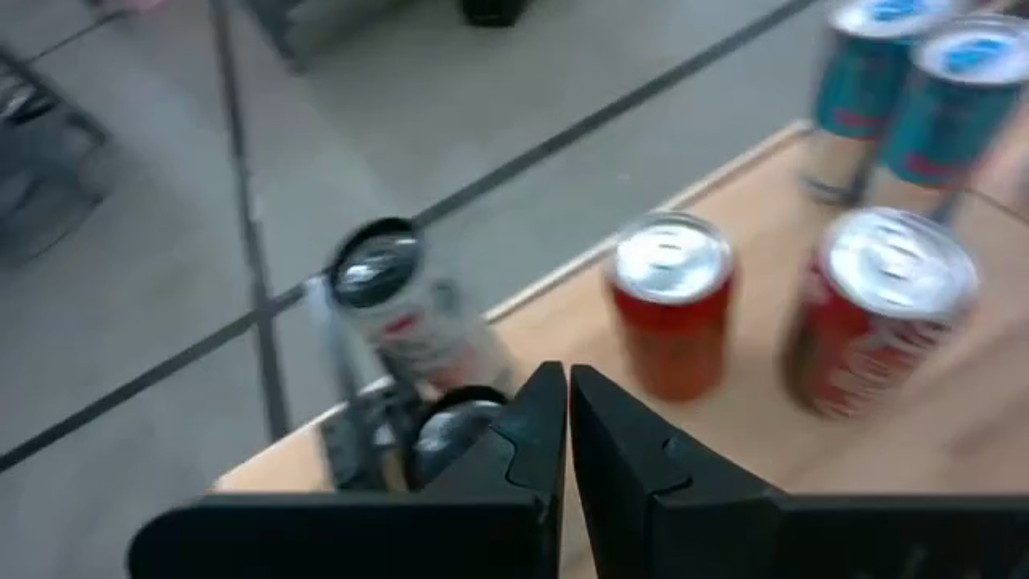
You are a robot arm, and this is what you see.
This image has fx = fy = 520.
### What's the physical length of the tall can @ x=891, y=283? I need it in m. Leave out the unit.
0.113

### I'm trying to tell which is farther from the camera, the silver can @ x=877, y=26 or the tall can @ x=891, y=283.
silver can

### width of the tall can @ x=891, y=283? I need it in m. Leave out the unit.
0.063

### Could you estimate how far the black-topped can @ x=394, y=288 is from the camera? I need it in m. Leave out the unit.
0.248

